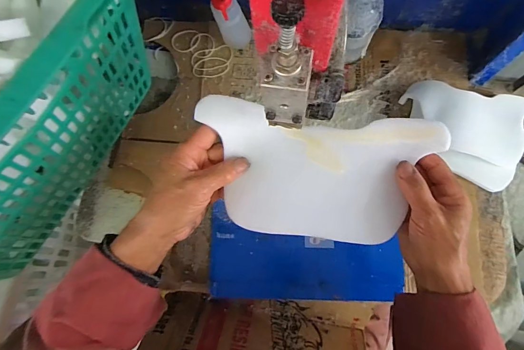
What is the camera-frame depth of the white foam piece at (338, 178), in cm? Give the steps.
Edge pixels: (193, 114), (449, 146)
Real size across the line of sight ≈ 26.9 cm
Size in the image = √((449 − 193)² + (146 − 114)²) = 258 px
Focal length ≈ 320 px
Depth = focal length × real size / size in the image = 320 × 26.9 / 258 = 33.4 cm
